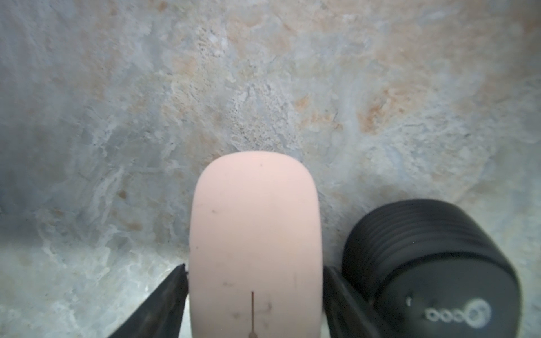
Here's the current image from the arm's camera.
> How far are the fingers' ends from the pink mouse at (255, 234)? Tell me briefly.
3.3 centimetres.
